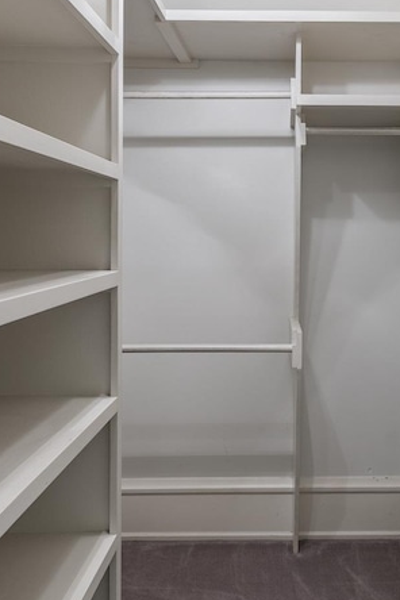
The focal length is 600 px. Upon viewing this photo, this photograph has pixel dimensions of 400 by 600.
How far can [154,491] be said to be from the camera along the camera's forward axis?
2.72m

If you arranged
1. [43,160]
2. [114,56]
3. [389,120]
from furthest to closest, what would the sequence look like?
1. [389,120]
2. [114,56]
3. [43,160]

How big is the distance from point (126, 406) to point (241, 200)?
1.06 m

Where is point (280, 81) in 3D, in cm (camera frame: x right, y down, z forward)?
(35, -95, 256)

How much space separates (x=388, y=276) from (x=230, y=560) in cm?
137

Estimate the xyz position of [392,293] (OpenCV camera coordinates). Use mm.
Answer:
(861, -29, 2595)

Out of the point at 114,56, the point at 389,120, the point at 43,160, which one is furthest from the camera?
the point at 389,120

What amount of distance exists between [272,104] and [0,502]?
211 cm

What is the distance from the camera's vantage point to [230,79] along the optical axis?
2.58 meters

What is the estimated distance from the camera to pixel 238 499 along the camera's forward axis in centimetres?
270

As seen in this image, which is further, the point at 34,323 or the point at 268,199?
the point at 268,199

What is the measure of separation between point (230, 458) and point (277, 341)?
0.57m

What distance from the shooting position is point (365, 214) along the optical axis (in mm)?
2571

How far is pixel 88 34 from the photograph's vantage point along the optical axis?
129cm

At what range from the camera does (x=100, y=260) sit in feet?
4.74

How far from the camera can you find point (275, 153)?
2.59 meters

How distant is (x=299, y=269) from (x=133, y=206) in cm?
80

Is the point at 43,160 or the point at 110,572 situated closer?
the point at 43,160

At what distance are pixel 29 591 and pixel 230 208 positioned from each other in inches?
69.0

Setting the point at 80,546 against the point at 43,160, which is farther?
the point at 80,546

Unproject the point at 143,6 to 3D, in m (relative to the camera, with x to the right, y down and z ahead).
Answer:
(-0.17, -0.94, 1.91)

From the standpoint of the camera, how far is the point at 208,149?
8.60ft

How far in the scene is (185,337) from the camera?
272 centimetres
